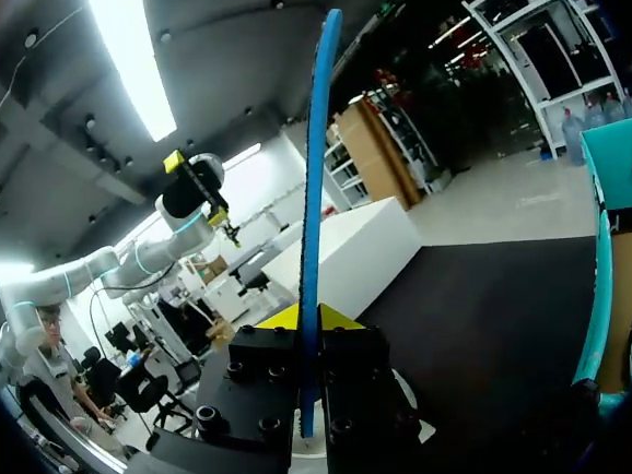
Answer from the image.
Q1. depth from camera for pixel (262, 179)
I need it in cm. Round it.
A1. 480

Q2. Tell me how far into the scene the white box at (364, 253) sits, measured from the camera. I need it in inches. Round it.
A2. 18

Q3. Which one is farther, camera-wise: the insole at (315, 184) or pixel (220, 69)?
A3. pixel (220, 69)

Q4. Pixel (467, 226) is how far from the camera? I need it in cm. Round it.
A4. 180

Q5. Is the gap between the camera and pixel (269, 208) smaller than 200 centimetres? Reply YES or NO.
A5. NO.

